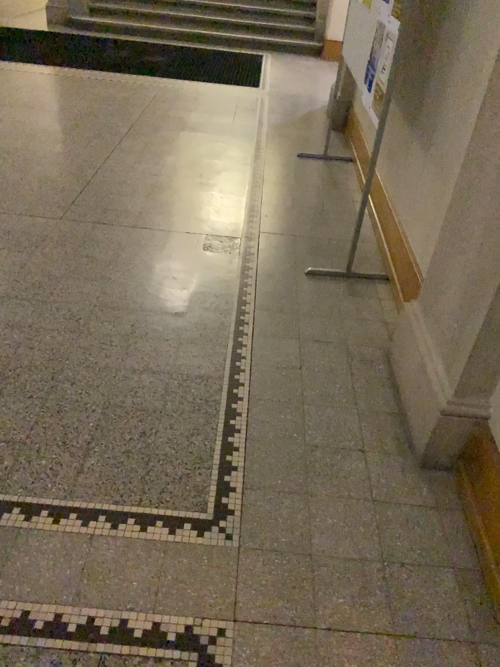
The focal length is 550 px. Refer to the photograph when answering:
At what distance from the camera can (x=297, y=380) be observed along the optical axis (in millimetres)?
2131

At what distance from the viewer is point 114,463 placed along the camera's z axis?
1.72 metres

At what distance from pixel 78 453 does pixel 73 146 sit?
302cm

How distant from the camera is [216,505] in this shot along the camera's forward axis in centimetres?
163

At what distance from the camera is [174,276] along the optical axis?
2.68m

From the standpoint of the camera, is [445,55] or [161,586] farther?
[445,55]

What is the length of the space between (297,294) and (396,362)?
0.71 meters

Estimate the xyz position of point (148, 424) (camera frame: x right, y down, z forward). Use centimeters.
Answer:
(-34, 33, 187)

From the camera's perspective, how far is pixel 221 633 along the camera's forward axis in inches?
52.6

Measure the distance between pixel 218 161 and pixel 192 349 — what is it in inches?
89.1

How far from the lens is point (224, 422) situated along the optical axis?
1.91 metres

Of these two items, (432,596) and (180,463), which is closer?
(432,596)

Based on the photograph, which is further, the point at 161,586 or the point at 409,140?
the point at 409,140

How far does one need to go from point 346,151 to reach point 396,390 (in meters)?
2.92

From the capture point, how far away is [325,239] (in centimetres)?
317

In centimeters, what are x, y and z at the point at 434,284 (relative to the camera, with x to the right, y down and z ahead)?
(64, -15, 190)

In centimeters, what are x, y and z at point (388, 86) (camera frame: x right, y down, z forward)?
(60, -104, 238)

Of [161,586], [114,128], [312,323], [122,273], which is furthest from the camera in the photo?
[114,128]

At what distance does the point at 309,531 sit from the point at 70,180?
2.83 meters

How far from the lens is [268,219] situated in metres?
3.33

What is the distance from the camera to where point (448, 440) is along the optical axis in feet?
5.77

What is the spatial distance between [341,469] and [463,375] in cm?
49

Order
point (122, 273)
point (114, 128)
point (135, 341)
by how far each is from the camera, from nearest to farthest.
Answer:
point (135, 341), point (122, 273), point (114, 128)
